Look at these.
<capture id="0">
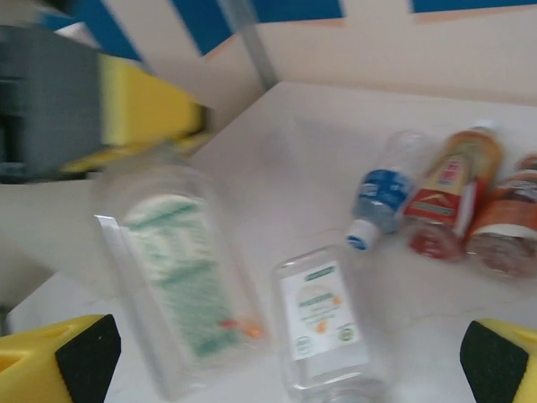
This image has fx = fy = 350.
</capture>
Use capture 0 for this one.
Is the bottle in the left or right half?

right

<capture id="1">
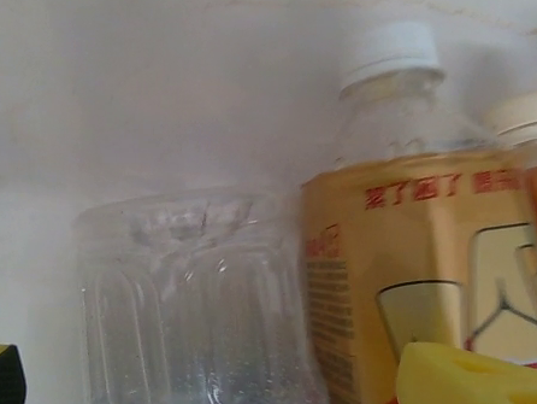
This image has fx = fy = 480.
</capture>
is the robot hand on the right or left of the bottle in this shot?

left

